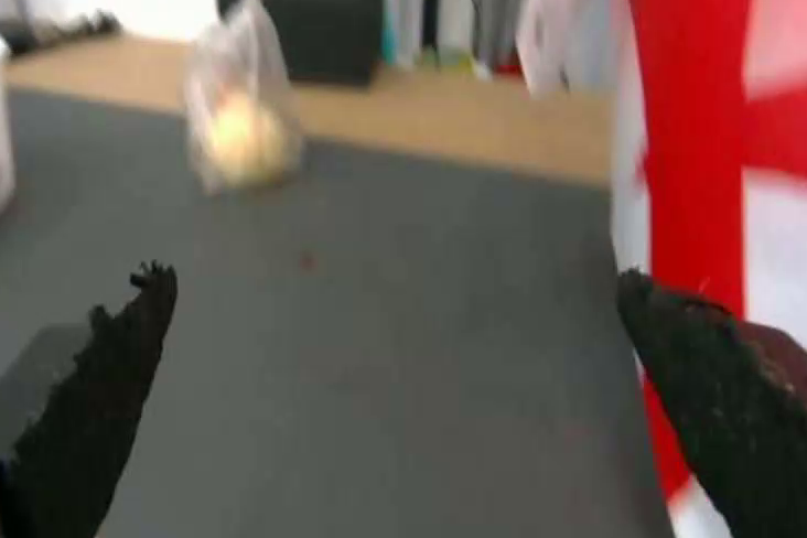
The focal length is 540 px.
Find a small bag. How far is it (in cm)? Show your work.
Location: (244, 132)
Endpoints: (186, 94), (286, 71)
Size in the image = √((286 - 186)² + (94 - 71)²) = 103 px
Physical size ≈ 9.1 cm
Distance from the camera = focal length × physical size / size in the image = 540 × 9.1 / 103 = 47.7 cm
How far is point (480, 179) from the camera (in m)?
0.541
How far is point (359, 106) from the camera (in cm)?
68.0
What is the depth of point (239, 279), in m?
0.418
